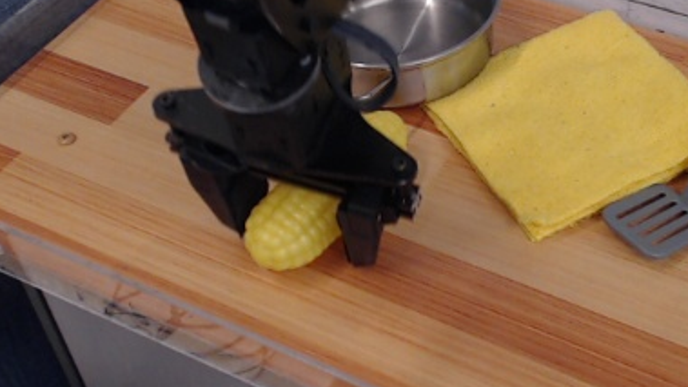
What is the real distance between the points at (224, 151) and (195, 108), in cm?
2.1
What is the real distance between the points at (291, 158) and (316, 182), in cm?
2.6
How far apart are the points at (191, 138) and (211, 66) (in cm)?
6.7
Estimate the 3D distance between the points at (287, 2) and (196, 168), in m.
0.117
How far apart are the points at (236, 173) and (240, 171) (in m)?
0.002
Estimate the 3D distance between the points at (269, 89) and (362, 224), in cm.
7.5
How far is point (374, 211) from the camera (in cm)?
39.5
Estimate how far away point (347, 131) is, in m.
0.396
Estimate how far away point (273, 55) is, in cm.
33.7
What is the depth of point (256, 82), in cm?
34.7
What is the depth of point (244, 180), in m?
0.443
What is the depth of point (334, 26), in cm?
35.2
